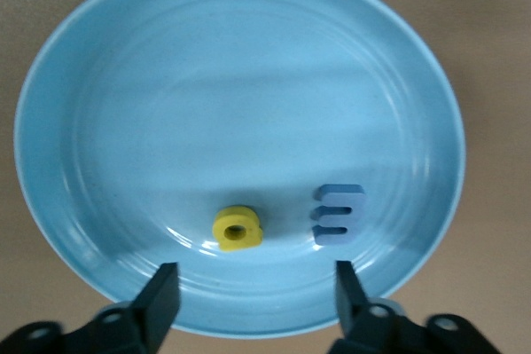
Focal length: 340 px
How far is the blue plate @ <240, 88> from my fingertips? 3.5 in from the fingertips.
